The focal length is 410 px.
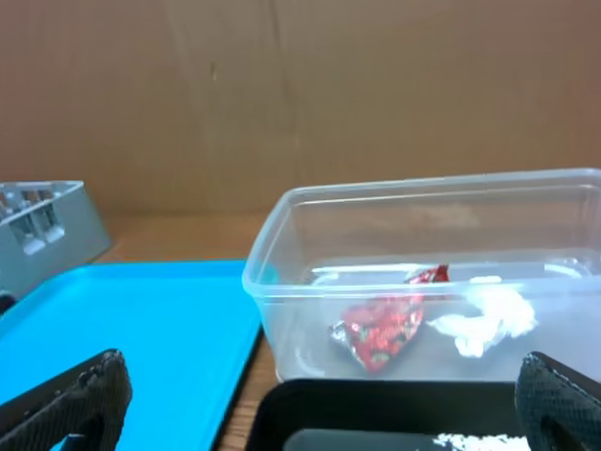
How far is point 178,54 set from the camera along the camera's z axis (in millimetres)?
588

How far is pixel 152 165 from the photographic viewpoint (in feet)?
2.246

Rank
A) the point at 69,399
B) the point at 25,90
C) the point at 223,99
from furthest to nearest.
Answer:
the point at 25,90 → the point at 223,99 → the point at 69,399

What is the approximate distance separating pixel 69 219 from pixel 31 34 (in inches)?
11.87

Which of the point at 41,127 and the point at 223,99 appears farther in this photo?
the point at 41,127

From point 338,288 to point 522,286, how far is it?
4.51 inches

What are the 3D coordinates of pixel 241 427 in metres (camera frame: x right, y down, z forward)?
(-0.044, 0.149, 0.302)

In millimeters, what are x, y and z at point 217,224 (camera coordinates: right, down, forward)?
(-130, -1, 650)

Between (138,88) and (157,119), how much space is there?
52 mm

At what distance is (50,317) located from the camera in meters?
0.470

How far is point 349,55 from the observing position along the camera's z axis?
54.0 cm

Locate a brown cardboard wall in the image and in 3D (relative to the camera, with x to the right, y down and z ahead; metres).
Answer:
(324, 88), at (0.035, -0.192, 0.566)

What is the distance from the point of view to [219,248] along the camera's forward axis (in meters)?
0.571

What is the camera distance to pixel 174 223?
679 millimetres

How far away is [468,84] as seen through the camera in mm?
525

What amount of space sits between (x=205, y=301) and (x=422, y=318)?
0.872 ft

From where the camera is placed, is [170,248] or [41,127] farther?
[41,127]

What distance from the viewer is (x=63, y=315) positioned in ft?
1.548
